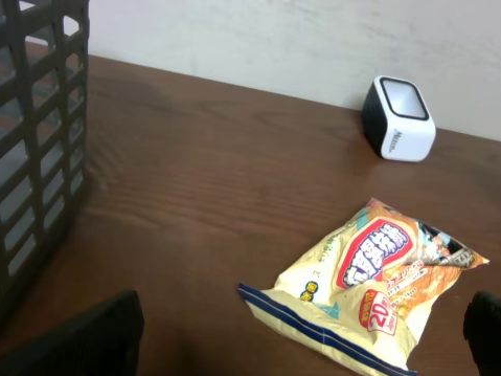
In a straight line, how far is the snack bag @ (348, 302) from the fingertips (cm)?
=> 17.0 cm.
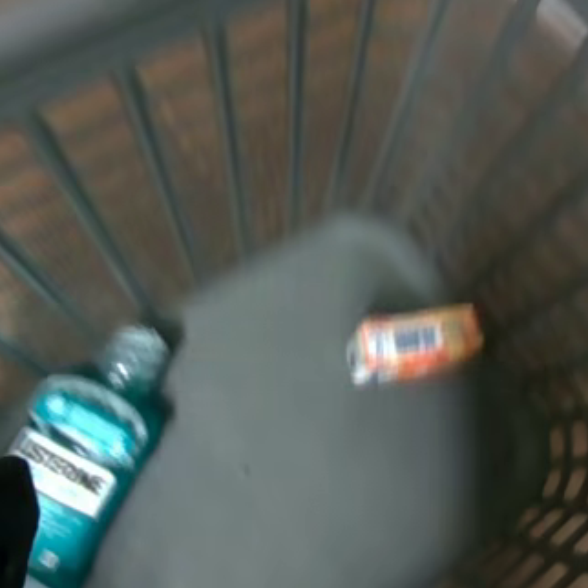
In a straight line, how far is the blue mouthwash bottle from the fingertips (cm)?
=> 27.4 cm.
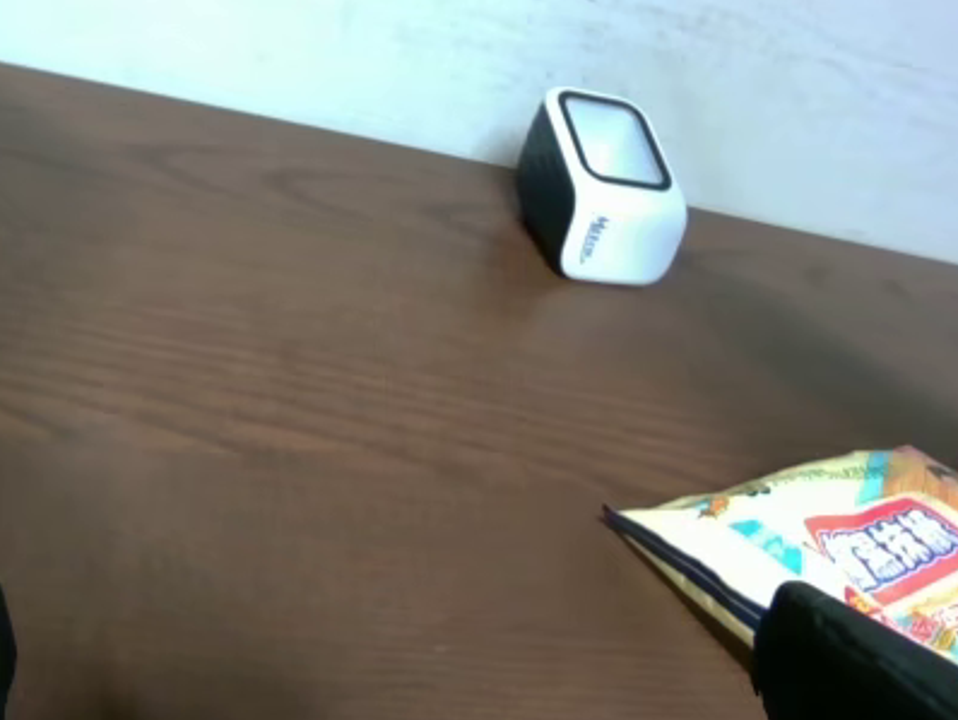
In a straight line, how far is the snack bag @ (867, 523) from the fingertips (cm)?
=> 32.9 cm.
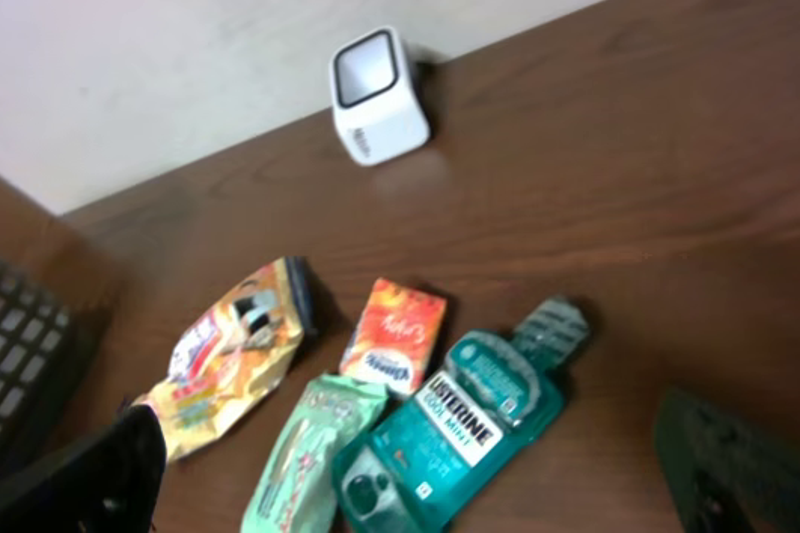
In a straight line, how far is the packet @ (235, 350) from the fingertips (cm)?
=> 31.1 cm.
